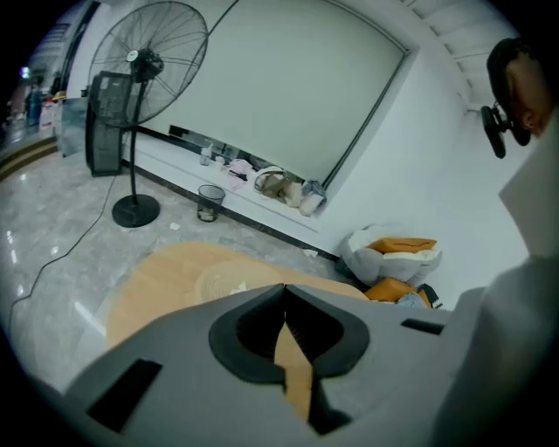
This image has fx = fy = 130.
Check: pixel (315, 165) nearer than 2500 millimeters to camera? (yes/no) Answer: yes
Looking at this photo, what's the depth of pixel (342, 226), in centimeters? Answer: 126.6 centimeters
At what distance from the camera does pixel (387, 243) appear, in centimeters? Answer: 75.7 centimeters
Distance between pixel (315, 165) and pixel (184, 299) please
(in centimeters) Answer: 135.6 centimeters
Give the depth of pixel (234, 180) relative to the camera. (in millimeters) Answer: 1087 millimeters
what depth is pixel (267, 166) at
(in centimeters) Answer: 124.1 centimeters
